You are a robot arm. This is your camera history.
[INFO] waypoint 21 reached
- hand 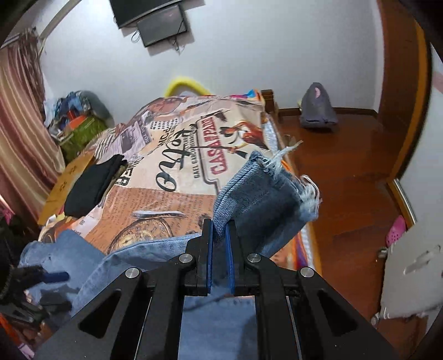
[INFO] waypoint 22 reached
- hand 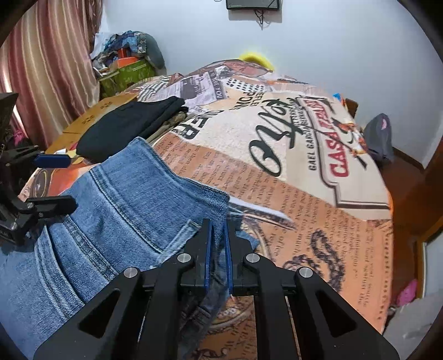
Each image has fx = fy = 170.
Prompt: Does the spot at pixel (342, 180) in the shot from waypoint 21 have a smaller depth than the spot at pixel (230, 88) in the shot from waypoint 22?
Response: No.

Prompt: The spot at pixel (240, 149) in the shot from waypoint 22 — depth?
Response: 24.0 centimeters.

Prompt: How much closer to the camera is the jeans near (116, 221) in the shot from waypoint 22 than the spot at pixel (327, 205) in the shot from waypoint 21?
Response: 68.2 centimeters.

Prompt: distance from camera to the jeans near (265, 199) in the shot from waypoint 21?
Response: 12.3 centimeters.

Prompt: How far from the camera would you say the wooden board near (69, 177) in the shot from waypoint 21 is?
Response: 74.5 centimeters.

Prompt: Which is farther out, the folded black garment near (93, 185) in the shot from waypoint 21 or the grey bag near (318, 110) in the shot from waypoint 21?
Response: The grey bag.

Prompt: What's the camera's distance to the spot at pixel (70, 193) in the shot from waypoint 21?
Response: 46.7 centimeters.

